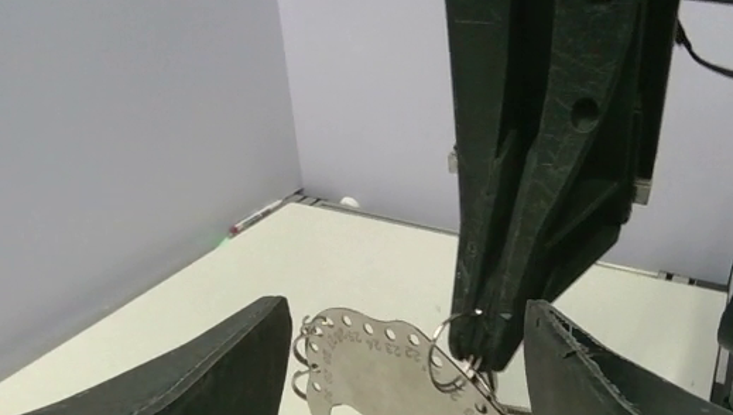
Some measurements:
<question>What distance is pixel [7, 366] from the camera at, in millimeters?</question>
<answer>I'd estimate 768 mm.</answer>
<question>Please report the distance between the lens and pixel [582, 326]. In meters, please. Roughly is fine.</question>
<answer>About 0.70 m.</answer>
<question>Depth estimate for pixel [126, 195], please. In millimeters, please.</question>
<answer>865 mm.</answer>
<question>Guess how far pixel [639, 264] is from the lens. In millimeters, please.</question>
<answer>It's 859 mm away.</answer>
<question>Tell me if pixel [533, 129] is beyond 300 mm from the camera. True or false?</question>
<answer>false</answer>
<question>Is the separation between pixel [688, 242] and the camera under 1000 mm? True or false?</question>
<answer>true</answer>
